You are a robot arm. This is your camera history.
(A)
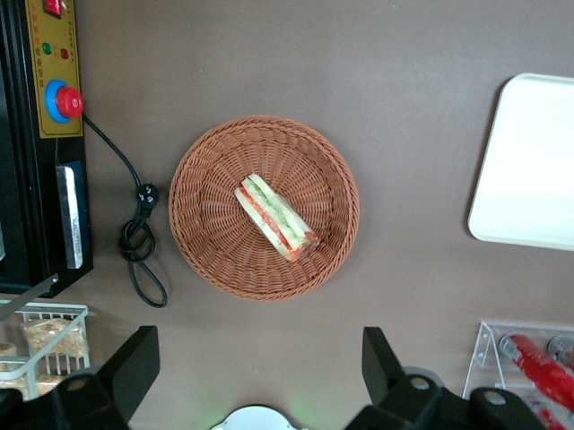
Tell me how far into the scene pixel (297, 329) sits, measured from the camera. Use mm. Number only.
649
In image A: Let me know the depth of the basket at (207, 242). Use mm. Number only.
585
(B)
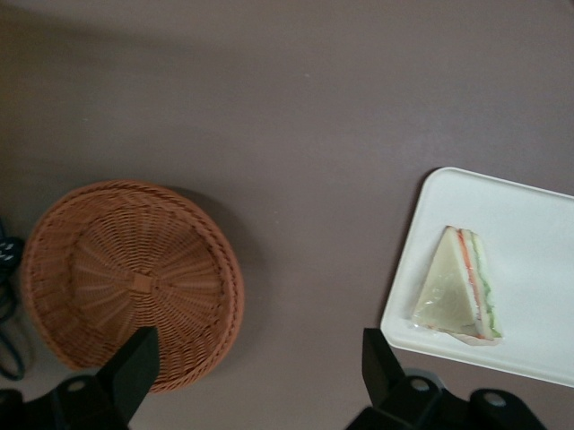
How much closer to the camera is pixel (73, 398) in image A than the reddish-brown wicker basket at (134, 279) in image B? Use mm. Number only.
386
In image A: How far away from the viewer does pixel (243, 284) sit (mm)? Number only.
578
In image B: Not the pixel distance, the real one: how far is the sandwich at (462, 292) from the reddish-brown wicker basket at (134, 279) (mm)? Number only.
436
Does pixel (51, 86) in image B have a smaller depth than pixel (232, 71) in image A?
Yes
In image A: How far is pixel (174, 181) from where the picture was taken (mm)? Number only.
522
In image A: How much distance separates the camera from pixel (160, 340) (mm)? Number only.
661
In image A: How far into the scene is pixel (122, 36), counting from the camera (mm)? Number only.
520
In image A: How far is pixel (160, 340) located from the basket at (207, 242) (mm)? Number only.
234
